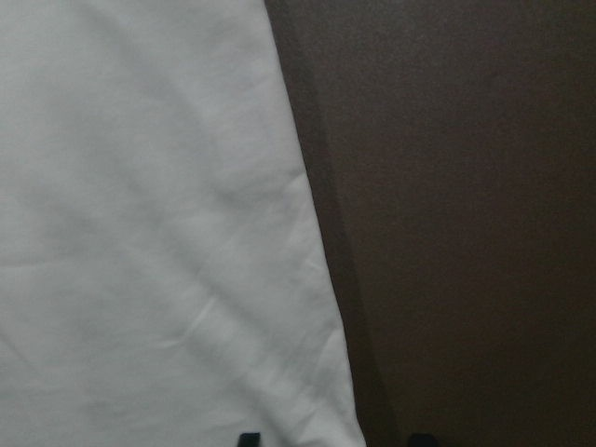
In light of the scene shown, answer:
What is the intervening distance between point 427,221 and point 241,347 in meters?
0.08

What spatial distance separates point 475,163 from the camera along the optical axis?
0.489 ft

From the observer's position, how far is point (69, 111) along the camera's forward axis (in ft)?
0.55

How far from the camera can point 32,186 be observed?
0.17 m

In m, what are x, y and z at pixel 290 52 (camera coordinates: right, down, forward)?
(-0.003, -0.062, 0.159)

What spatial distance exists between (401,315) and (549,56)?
0.10m

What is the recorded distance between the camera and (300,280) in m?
0.15

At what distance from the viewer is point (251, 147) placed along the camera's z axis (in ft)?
0.52

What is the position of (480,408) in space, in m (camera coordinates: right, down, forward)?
(0.061, 0.063, 0.146)

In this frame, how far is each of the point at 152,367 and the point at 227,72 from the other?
0.11m

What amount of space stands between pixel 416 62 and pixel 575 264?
3.44 inches

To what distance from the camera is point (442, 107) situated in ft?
0.49

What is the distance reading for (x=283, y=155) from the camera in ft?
0.51

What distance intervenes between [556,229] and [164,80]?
150 millimetres

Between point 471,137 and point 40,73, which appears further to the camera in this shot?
point 40,73

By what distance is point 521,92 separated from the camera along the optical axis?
0.485 feet

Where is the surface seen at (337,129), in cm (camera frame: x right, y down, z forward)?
(1.4, -3.3, 15.5)

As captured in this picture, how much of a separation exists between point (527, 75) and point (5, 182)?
0.653ft

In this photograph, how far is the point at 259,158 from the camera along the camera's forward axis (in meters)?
0.16
